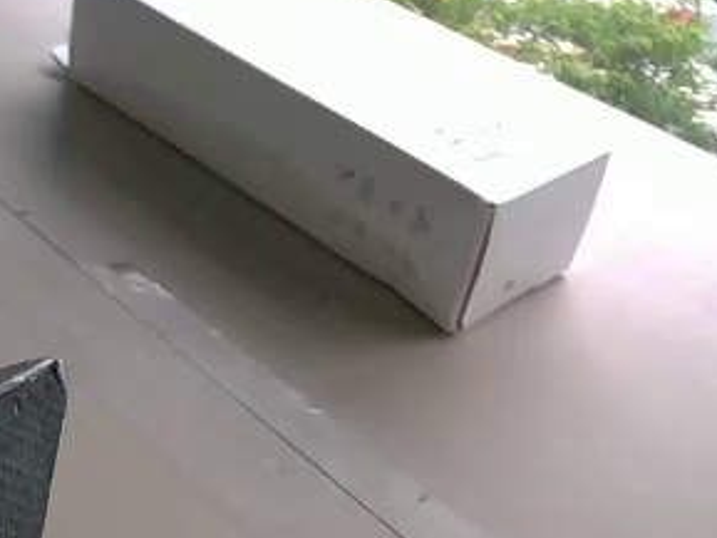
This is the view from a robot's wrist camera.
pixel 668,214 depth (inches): 19
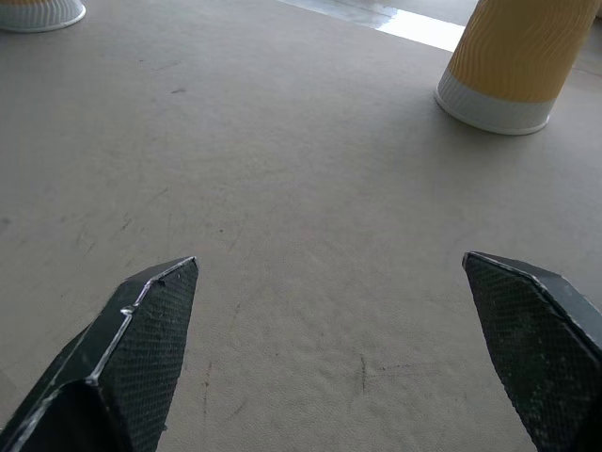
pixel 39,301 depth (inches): 6
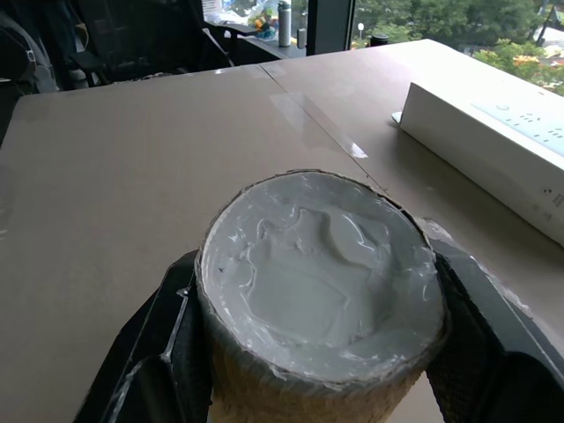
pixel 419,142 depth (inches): 17
